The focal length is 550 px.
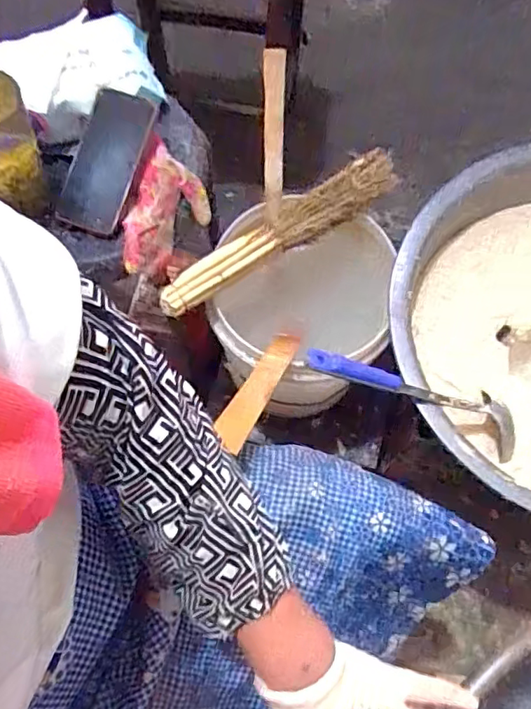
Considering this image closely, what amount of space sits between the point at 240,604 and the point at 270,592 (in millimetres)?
23

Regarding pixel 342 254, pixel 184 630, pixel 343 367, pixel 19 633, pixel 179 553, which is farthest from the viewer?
pixel 342 254

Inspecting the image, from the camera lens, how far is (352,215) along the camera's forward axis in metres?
0.762

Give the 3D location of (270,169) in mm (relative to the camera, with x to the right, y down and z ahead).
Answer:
(4, -242, 814)

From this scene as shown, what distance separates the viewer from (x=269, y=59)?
2.438ft

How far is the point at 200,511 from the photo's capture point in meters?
0.334

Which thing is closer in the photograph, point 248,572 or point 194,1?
point 248,572

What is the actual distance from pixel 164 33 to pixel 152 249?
86.2 cm

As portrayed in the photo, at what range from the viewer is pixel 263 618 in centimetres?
34.9

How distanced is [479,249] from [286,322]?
304mm

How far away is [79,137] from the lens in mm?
715

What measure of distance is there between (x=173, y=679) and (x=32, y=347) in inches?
13.25

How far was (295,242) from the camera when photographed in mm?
744

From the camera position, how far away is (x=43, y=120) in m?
0.713

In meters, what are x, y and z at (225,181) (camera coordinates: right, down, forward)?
(-0.091, -0.365, 1.302)

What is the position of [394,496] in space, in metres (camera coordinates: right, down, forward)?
(0.119, 0.135, 0.500)

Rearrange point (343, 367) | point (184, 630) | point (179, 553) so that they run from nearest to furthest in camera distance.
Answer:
point (179, 553) < point (184, 630) < point (343, 367)

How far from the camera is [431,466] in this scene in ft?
2.887

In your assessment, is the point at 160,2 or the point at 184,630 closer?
the point at 184,630

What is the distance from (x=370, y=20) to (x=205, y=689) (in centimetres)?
155.6

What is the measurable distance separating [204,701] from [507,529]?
768 mm

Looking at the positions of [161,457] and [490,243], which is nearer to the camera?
[161,457]

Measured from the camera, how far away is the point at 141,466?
33.1 centimetres
